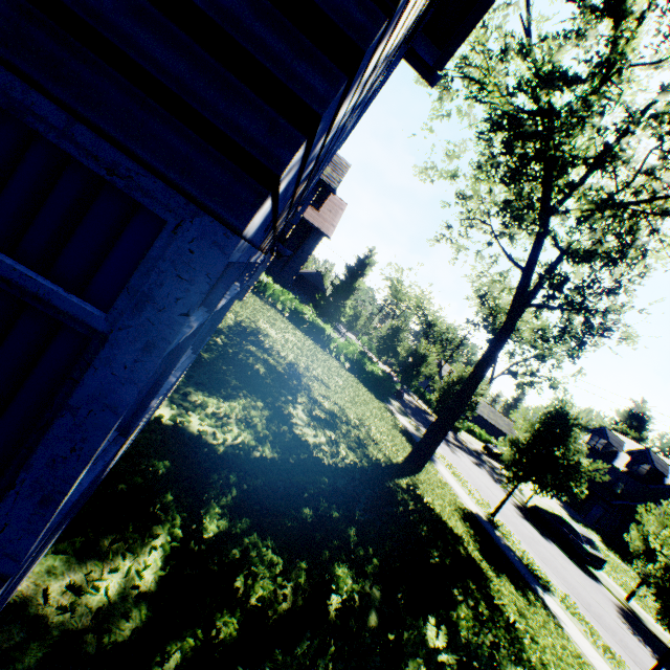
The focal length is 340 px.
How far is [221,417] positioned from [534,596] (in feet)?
41.1

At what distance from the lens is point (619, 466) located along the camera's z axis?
3819cm

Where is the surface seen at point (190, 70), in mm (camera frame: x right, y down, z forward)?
(-464, -846, 1072)

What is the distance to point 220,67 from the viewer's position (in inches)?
42.7

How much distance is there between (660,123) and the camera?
805 cm

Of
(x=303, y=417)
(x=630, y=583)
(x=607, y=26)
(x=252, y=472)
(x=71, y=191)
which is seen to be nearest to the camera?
(x=71, y=191)

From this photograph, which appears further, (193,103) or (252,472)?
(252,472)

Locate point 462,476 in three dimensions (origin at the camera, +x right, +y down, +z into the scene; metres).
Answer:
(7.84, 8.75, 20.66)

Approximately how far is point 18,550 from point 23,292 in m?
1.00

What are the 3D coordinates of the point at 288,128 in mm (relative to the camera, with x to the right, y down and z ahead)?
(-161, -714, 1156)

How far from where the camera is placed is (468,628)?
5.51m

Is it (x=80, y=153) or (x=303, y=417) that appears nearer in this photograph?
(x=80, y=153)

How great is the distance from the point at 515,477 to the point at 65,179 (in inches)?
809

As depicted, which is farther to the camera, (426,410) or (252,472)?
(426,410)

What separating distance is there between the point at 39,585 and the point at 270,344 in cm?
1089

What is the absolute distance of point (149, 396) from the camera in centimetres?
222

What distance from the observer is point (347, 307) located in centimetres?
5166

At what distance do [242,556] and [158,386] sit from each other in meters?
2.26

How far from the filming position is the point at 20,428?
152 cm

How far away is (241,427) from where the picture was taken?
579 centimetres

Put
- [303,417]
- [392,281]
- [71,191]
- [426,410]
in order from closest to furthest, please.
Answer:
[71,191] → [303,417] → [426,410] → [392,281]

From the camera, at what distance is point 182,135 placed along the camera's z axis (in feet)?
3.63

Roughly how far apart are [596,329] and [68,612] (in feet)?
63.6
